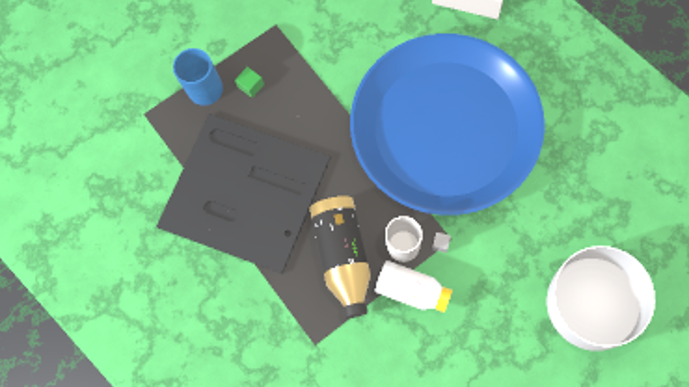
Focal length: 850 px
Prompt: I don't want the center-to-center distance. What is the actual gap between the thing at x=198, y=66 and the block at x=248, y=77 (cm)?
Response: roughly 2 cm

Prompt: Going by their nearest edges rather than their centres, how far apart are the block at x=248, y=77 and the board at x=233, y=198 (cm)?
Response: roughly 4 cm

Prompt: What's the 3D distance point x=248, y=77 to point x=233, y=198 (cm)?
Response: roughly 17 cm

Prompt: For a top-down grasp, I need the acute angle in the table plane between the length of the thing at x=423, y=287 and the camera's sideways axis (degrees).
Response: roughly 22°

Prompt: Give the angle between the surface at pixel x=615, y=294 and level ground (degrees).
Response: roughly 0°

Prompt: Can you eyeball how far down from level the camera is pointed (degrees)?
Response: roughly 73°

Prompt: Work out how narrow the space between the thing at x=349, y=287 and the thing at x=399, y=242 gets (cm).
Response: roughly 3 cm

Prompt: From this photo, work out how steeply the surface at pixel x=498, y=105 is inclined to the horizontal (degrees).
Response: roughly 0°

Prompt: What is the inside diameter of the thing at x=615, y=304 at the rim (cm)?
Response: roughly 12 cm

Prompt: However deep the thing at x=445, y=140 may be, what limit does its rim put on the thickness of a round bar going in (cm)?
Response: roughly 25 cm

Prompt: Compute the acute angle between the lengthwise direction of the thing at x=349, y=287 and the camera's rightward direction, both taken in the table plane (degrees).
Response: roughly 78°

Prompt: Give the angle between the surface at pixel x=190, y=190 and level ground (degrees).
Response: roughly 0°

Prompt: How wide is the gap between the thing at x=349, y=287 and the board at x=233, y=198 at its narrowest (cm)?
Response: roughly 1 cm

